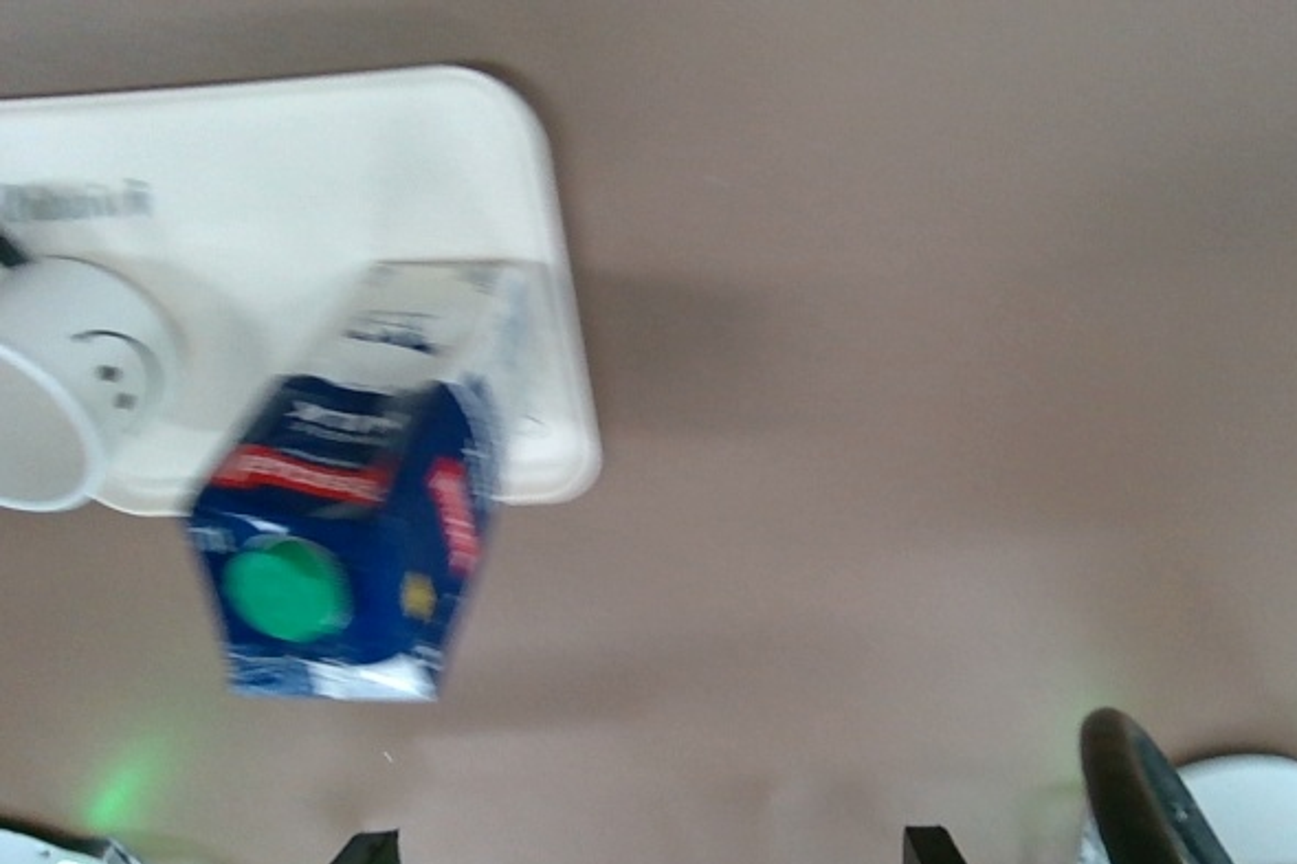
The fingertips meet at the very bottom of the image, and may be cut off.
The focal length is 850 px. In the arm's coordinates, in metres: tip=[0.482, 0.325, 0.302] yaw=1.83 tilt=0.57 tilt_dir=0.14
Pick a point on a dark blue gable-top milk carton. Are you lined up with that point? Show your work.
Dark blue gable-top milk carton: at (339, 522)
Spot straight below the gripper: (725, 252)
Offset right in the image ~ -0.106 m
Offset up in the image ~ -0.008 m
Image right, in the arm's axes = (cos(yaw), sin(yaw)) = (cos(1.83), sin(1.83)) = (-0.256, 0.967)
Image up, in the arm's axes = (-sin(yaw), cos(yaw)) = (-0.967, -0.256)
Move = offset right * image right + offset up * image up = -0.106 * (-0.256, 0.967) + (-0.008) * (-0.967, -0.256) = (0.035, -0.100) m
Goal = tip + move = (0.482, 0.325) + (0.035, -0.100) = (0.517, 0.225) m
Length of the move = sqrt(0.035**2 + (-0.100)**2) = 0.106 m
Lined up (within 0.02 m)? 0.106 >= 0.02, so no
